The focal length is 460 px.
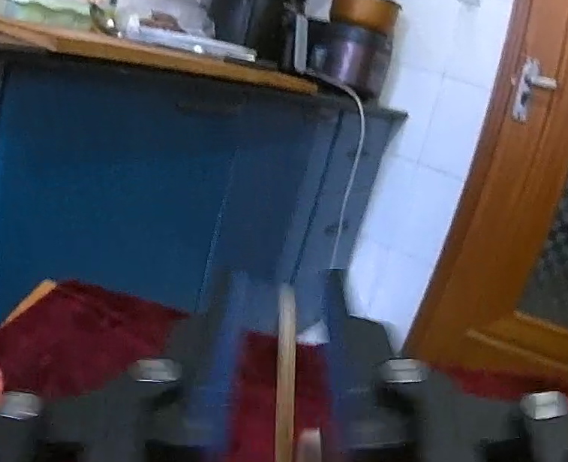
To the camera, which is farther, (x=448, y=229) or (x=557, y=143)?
(x=448, y=229)

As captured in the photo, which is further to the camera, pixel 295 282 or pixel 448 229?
pixel 448 229

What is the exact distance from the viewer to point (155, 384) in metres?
0.080

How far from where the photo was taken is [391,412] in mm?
79

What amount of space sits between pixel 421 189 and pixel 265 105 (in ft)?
2.530

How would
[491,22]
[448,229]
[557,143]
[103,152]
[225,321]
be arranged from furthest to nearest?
[448,229]
[491,22]
[557,143]
[103,152]
[225,321]

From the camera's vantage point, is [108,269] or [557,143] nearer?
[108,269]

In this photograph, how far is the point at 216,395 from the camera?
0.272ft

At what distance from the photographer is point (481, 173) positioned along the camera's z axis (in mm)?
1275

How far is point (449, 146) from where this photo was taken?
4.545 ft

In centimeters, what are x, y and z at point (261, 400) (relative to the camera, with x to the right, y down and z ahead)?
(-1.7, 12.8, 33.5)

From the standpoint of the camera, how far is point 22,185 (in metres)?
0.531

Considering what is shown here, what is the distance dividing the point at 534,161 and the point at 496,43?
389 millimetres

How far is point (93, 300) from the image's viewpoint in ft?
1.260

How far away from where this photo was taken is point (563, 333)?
122.2 cm

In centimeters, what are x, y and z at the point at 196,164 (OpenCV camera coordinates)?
(-15.1, -11.2, 78.8)

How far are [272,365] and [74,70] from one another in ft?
1.398

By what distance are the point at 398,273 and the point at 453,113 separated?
1.852ft

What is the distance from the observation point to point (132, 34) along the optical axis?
33.15 inches

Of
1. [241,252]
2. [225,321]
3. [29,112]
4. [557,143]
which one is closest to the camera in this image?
[225,321]

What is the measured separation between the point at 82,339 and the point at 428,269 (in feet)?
4.333

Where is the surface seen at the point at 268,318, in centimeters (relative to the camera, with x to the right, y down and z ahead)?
(-4.3, 24.0, 126.3)
